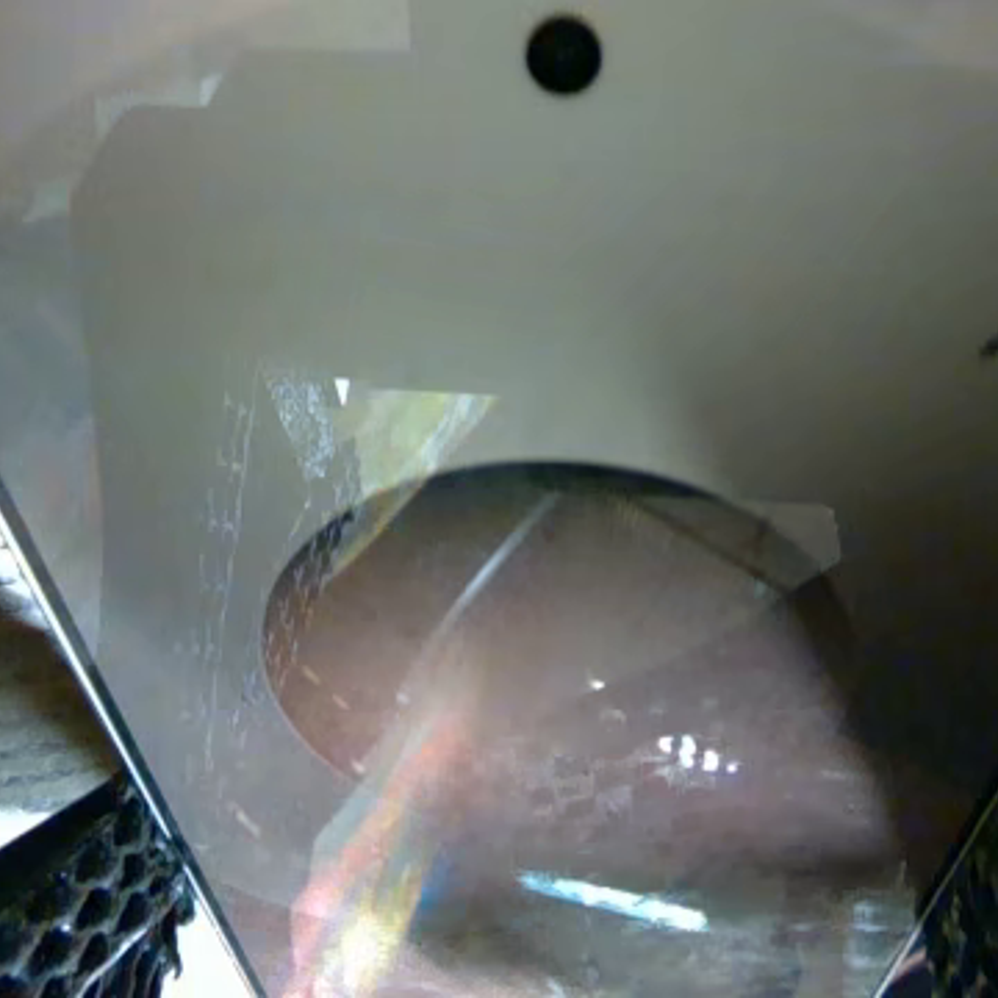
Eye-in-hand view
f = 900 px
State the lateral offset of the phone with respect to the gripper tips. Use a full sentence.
Taken left-right from the claw, the phone is located 0.3cm to the right.

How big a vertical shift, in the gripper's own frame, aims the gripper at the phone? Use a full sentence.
From the hand camera's perspective, the phone is offset from the gripper centerline by 5.2cm up.

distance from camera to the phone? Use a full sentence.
The distance from the camera to the phone is 6.4cm.

